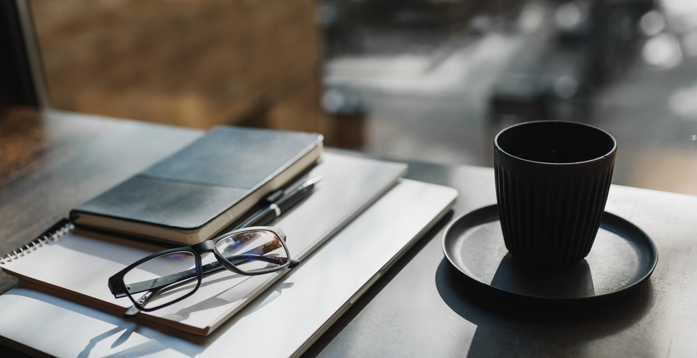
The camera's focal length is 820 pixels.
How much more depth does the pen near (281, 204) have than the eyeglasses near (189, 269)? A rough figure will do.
88 mm.
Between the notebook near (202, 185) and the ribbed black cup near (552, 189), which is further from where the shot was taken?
The more distant is the notebook.
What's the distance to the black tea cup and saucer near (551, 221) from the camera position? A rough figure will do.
Maybe 545 mm.
